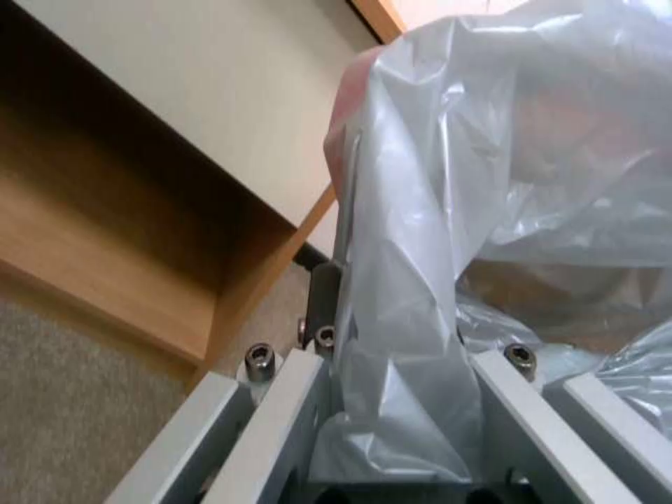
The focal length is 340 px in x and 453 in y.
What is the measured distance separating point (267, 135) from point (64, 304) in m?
0.300

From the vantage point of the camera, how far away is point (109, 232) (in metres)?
0.437

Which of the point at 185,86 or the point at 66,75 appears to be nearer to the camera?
the point at 185,86

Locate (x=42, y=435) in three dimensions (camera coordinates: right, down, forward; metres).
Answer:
(-0.314, 0.146, 0.361)

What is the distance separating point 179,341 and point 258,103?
279mm

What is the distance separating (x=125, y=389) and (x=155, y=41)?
1.131 feet

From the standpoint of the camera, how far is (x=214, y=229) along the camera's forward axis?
0.569m

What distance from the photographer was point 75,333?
420 mm

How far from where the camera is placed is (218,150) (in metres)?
0.279

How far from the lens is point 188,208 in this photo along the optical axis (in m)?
0.549

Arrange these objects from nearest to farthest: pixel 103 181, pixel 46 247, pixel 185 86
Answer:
1. pixel 185 86
2. pixel 46 247
3. pixel 103 181

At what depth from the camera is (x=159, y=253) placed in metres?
0.474

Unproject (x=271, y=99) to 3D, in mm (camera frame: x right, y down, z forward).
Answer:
(-49, -88, 260)

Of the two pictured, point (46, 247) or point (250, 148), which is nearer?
point (250, 148)

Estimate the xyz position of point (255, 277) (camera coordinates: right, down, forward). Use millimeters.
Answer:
(-91, 21, 382)

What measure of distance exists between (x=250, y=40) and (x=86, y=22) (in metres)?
0.110

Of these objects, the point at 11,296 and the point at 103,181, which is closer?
the point at 11,296

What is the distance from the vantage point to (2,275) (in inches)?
14.08

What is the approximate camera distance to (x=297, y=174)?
0.295 metres

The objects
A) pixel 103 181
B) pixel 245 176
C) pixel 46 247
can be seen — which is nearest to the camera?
pixel 245 176

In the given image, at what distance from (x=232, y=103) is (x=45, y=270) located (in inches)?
10.97

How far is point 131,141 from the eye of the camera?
1.738ft

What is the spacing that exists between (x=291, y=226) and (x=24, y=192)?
31.8cm
